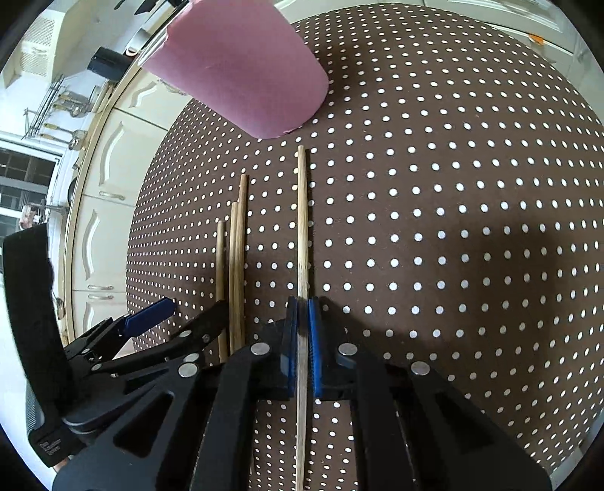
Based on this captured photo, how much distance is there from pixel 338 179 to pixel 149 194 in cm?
26.7

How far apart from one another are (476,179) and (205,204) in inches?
7.68

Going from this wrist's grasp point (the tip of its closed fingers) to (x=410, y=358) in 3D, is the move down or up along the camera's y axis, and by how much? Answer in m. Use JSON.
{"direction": "down", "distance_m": 0.019}

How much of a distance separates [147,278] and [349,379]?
0.864 feet

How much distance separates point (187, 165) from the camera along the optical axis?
8.39 inches

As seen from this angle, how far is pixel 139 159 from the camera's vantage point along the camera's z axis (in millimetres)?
875

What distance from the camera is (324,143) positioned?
0.134 metres

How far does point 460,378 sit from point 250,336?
13.1 centimetres

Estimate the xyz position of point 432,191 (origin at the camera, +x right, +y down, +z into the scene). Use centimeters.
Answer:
(6.5, -2.7, 10.0)

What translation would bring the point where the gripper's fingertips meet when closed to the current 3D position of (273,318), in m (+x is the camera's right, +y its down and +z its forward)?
(-0.018, 0.008, 0.009)

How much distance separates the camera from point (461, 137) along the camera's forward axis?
3.65 inches

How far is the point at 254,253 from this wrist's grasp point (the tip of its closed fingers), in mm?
50

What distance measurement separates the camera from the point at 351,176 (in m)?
0.123

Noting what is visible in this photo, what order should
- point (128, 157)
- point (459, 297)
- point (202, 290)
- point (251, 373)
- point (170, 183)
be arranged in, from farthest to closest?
point (128, 157), point (170, 183), point (202, 290), point (459, 297), point (251, 373)

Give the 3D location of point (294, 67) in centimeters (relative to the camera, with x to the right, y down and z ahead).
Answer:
(-0.4, -10.5, 10.8)

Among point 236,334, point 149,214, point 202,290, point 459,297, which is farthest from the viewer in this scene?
point 149,214

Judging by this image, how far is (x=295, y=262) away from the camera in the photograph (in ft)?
0.443

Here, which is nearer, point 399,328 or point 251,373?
point 251,373

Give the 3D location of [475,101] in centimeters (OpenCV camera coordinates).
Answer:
(10.2, -8.5, 8.7)

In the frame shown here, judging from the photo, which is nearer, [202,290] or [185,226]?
[202,290]

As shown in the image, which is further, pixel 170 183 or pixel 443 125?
pixel 170 183

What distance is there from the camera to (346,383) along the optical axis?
0.219ft

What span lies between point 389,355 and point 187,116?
1.076ft

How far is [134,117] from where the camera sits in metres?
0.783

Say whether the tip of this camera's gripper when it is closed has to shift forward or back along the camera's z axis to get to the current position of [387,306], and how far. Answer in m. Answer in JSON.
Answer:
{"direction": "back", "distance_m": 0.023}

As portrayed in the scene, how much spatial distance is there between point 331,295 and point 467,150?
0.108 meters

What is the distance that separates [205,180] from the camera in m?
0.191
